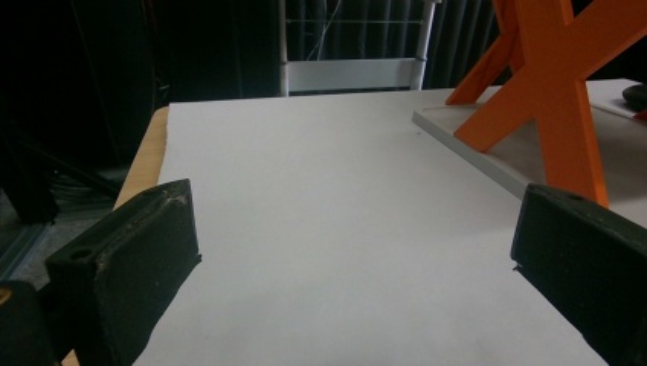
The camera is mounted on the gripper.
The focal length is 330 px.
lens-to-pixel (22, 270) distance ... 98 cm.
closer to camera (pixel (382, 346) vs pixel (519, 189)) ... Pixel (382, 346).
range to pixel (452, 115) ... 35 cm.
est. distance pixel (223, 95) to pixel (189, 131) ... 143 cm.
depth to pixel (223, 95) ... 165 cm.
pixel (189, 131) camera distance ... 33 cm.
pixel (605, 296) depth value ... 7 cm.
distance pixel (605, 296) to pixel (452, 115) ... 31 cm.
